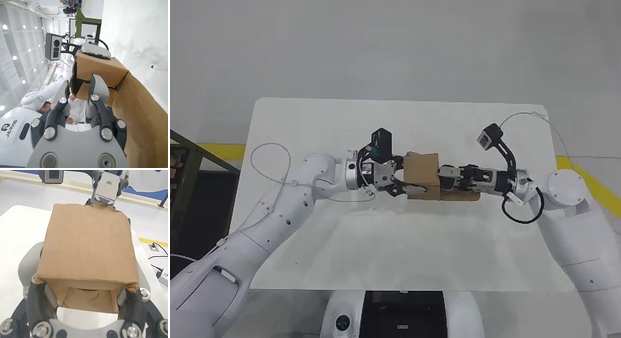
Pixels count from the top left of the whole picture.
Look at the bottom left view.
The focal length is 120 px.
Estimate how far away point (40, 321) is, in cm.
6.5
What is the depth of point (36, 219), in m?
0.49
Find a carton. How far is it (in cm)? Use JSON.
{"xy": [87, 248], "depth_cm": 9.2}
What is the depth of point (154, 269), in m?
1.26
